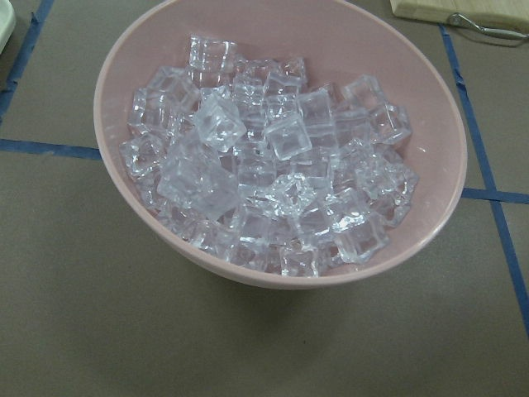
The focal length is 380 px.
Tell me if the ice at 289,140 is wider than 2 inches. No
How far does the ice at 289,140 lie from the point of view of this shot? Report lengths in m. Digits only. 0.237
